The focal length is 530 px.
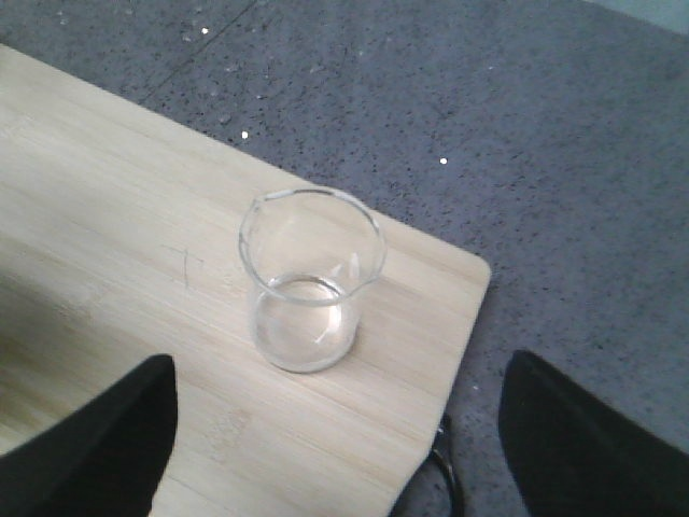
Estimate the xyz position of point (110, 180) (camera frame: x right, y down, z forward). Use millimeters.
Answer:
(-113, -32, 251)

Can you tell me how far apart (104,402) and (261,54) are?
1.014 feet

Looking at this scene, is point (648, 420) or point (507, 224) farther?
point (507, 224)

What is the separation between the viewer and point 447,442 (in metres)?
0.21

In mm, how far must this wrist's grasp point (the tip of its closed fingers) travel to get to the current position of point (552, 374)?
42

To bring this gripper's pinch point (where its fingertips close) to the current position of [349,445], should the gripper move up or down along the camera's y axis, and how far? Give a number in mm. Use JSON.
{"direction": "down", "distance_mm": 41}

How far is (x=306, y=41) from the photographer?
0.37 m

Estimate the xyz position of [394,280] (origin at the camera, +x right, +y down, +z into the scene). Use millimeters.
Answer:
(21, 15, 240)

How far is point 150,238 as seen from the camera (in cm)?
23.6

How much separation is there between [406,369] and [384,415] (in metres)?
0.02

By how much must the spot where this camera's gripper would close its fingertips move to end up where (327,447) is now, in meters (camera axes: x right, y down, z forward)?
(-0.008, 0.041, 0.076)

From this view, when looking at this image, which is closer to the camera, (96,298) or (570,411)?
(570,411)

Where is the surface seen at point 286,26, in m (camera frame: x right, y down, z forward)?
(-0.044, -0.158, 0.380)

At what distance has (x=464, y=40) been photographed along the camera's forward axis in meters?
0.40

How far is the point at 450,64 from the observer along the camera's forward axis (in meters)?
0.38

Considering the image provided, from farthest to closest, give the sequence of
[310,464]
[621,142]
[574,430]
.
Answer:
1. [621,142]
2. [310,464]
3. [574,430]

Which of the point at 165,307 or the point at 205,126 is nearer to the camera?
the point at 165,307

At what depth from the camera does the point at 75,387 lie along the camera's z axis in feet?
0.63

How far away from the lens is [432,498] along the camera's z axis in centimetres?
20.5

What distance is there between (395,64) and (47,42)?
224mm

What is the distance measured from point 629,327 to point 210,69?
286 mm

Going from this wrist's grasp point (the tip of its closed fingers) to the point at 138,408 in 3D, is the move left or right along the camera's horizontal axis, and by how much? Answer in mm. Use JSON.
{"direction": "left", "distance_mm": 36}

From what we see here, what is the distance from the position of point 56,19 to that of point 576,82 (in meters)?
0.36

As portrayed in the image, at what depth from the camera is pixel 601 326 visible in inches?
10.44

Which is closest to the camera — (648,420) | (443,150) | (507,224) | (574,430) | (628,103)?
(574,430)

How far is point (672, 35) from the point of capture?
0.46 meters

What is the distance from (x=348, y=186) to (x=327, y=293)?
8.6cm
